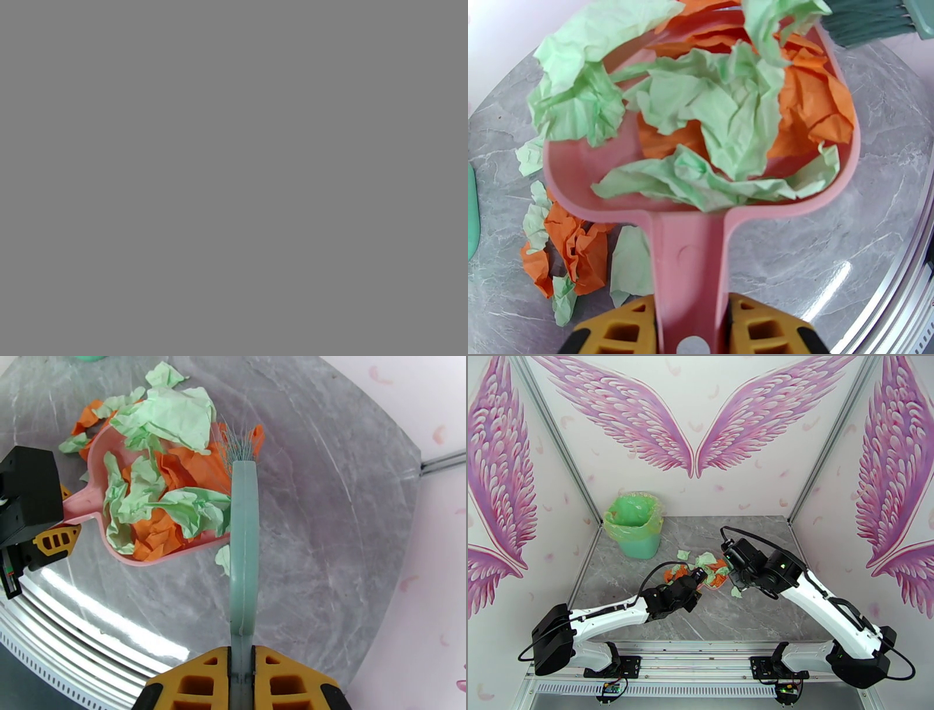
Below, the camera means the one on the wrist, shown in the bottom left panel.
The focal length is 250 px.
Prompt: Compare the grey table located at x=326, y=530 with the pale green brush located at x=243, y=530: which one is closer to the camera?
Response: the pale green brush

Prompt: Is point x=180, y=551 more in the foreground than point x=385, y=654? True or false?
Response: true

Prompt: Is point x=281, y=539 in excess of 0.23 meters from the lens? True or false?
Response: true

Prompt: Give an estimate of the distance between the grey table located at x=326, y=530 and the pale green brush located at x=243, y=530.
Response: 0.36 meters

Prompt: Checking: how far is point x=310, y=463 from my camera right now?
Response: 0.41 meters

